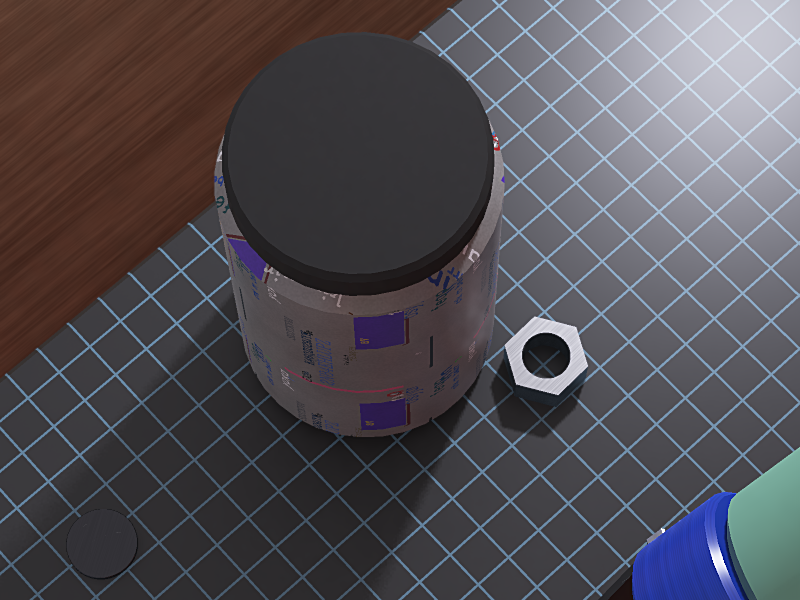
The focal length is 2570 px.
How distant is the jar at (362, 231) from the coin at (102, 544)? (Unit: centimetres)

18 centimetres

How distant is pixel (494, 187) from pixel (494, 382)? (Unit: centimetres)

13 centimetres

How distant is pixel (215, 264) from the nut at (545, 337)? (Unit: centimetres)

12 centimetres

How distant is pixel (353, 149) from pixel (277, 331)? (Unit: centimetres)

7 centimetres

